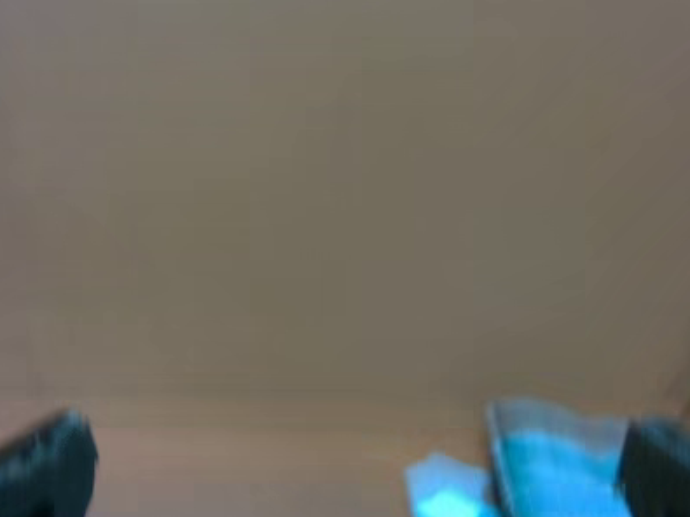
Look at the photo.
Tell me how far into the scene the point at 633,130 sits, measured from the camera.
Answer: 43.1cm
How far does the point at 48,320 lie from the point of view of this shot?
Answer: 48.0cm
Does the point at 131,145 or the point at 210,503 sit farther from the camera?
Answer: The point at 210,503
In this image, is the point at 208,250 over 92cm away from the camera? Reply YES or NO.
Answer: NO
